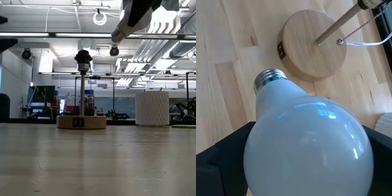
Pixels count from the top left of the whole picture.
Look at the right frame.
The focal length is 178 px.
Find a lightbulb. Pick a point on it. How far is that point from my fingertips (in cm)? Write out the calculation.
Where the fingertips would meet: at (303, 128), depth: about 10.9 cm
Lightbulb: at (307, 144), depth: about 6.3 cm
Ahead = object depth - fingertip depth = 6.3 - 10.9 = -4.6 cm
Right of the fingertips: about -0.3 cm
Down from the fingertips: about -0.2 cm
Distance = sqrt(ahead^2 + right^2 + down^2) = sqrt((-4.6)^2 + (-0.3)^2 + (-0.2)^2) = 4.6 cm
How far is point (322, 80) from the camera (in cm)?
37.7
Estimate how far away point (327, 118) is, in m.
0.07
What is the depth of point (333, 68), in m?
0.35
